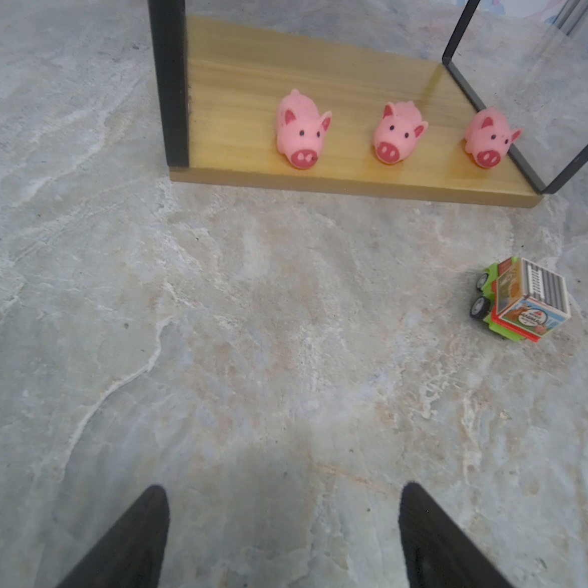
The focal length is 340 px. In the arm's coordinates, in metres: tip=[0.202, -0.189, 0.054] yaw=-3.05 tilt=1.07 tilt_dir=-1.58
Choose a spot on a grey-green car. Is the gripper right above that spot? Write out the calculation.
Grey-green car: at (524, 300)
Going straight down, the gripper lands at: (258, 517)
Offset right in the picture ≈ 0.129 m
Offset up in the picture ≈ 0.088 m
Picture right, in the arm's axes = (cos(yaw), sin(yaw)) = (cos(-3.05), sin(-3.05)) = (-0.996, -0.091)
Picture up, in the arm's axes = (-sin(yaw), cos(yaw)) = (0.091, -0.996)
Move = offset right × picture right + offset up × picture up = 0.129 × (-0.996, -0.091) + 0.088 × (0.091, -0.996) = (-0.120, -0.099) m
Goal = tip + move = (0.202, -0.189) + (-0.120, -0.099) = (0.082, -0.288) m
Length of the move = √((-0.120)² + (-0.099)²) = 0.156 m
Lined up (within 0.02 m)? 0.156 ≥ 0.02, so no
